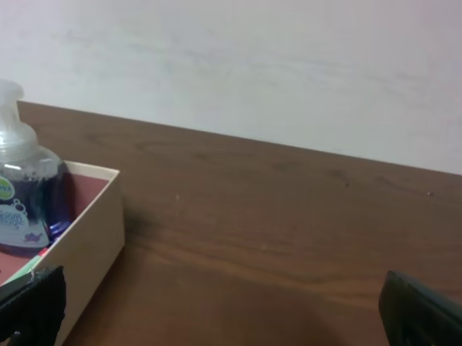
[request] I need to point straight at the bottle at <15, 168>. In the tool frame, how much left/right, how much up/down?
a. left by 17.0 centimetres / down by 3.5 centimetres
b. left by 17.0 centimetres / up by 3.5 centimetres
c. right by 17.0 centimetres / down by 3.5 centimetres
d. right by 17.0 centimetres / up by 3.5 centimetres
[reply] a
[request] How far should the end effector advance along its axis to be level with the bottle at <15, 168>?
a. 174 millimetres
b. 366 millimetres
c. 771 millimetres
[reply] a
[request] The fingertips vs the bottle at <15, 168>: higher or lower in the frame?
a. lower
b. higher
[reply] a
